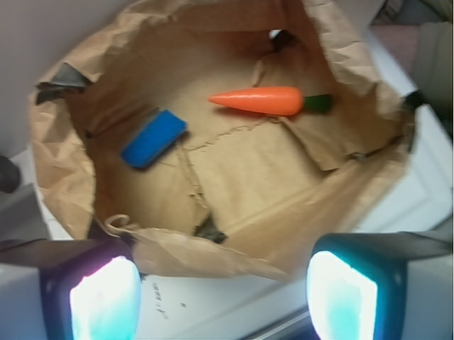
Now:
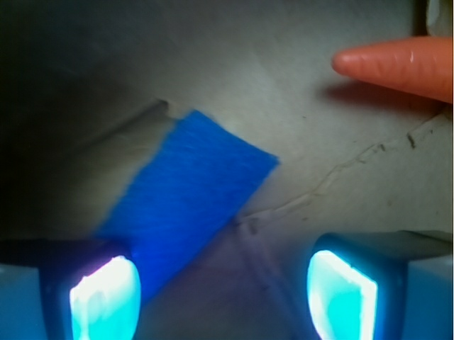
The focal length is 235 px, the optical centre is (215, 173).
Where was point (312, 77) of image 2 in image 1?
[212, 104]
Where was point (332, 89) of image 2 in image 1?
[219, 108]
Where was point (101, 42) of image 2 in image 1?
[142, 87]
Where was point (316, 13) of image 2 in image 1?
[216, 82]
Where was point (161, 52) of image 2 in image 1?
[161, 92]
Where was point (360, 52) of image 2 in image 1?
[215, 94]
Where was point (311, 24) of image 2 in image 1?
[213, 86]
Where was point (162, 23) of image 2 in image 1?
[162, 83]
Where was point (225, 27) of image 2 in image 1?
[183, 86]
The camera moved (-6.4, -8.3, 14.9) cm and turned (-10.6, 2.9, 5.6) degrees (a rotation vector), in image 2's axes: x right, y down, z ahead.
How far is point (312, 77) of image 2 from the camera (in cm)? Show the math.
In image 1: (212, 104)
Lens distortion: small
Without the rotation = (212, 104) rotated by (10.6, -2.9, -5.6) degrees = (190, 55)
Disparity in x = 190 − 312 = -122 px
Pixels from centre = 190 − 215 = -25 px
Depth = (focal length × move right − pixels from centre × move ahead) ÷ disparity = (235 × (-6.4) − (-25) × 14.9) ÷ (-122) = (-1504 − (-372.5)) ÷ (-122) = -1131.5 ÷ (-122) = 9.3 cm
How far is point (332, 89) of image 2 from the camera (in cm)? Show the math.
In image 1: (219, 108)
Lens distortion: small
Without the rotation = (219, 108) rotated by (10.6, -2.9, -5.6) degrees = (198, 59)
Disparity in x = 198 − 332 = -134 px
Pixels from centre = 198 − 215 = -17 px
Depth = (focal length × move right − pixels from centre × move ahead) ÷ disparity = (235 × (-6.4) − (-17) × 14.9) ÷ (-134) = (-1504 − (-253.3)) ÷ (-134) = -1250.7 ÷ (-134) = 9.3 cm
